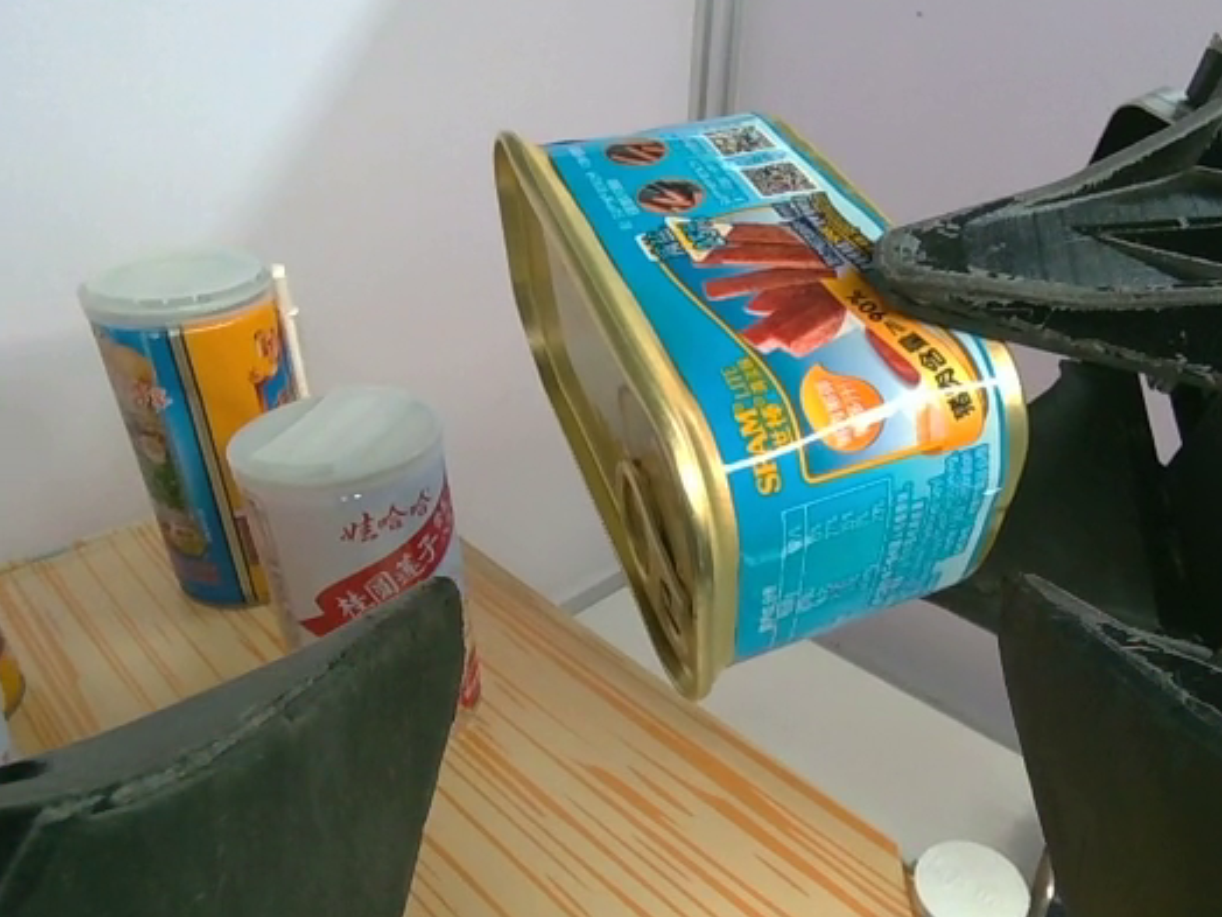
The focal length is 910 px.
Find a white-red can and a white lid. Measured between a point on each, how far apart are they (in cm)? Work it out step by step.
White-red can: pixel (343, 481), depth ≈ 27.5 cm
White lid: pixel (971, 885), depth ≈ 28.6 cm
Gap across the image ≈ 23.2 cm
Depth gap = 28.6 - 27.5 = 1.1 cm
Total distance = √(gap across the image² + depth gap²) = √(23.2² + 1.1²) = 23.2 cm
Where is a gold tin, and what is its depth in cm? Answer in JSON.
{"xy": [633, 418], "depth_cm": 12.5}
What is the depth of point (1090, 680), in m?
0.112
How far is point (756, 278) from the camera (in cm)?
12.8
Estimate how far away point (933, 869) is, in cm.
29.0
